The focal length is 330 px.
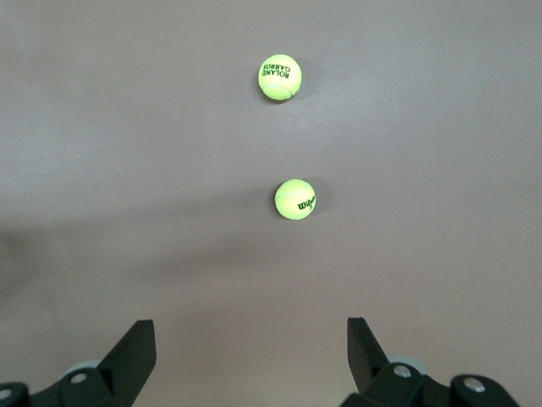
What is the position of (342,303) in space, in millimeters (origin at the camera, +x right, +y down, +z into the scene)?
(132, 189, 624)

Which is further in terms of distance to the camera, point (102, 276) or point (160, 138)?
point (102, 276)

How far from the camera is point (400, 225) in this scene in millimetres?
593

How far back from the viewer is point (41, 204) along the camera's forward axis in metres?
0.597

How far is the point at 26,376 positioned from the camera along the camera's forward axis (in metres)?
0.669

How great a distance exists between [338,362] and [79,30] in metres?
0.763

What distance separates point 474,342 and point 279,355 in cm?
38.4

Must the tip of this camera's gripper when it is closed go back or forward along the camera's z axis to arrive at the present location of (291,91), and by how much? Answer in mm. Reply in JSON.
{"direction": "forward", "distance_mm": 343}

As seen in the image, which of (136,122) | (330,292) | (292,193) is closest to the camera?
(292,193)

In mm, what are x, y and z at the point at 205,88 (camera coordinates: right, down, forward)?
(-115, -197, 554)

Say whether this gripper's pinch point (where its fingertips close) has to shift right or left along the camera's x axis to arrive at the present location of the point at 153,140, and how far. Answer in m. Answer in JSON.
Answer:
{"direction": "left", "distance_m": 0.198}

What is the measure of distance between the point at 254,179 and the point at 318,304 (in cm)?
26.8

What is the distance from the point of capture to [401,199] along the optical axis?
0.583 metres

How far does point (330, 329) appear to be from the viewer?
2.084 ft

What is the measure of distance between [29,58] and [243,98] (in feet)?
1.207

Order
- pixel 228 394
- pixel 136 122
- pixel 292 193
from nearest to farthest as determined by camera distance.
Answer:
1. pixel 292 193
2. pixel 136 122
3. pixel 228 394

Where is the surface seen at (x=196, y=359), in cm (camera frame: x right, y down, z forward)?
(-15.5, 31.1, 65.5)

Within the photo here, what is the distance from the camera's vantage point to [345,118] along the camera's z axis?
55.9cm

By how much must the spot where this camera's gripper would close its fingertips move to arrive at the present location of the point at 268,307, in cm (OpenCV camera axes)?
(0.1, 13.7, 46.6)

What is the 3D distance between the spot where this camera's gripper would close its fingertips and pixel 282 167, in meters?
0.433

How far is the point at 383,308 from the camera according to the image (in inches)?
24.58

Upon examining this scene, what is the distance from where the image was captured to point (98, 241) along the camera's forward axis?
2.000 feet

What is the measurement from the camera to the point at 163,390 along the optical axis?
0.670m

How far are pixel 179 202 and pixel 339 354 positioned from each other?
0.428 m

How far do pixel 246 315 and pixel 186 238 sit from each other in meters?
0.189

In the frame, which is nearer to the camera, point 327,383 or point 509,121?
point 509,121
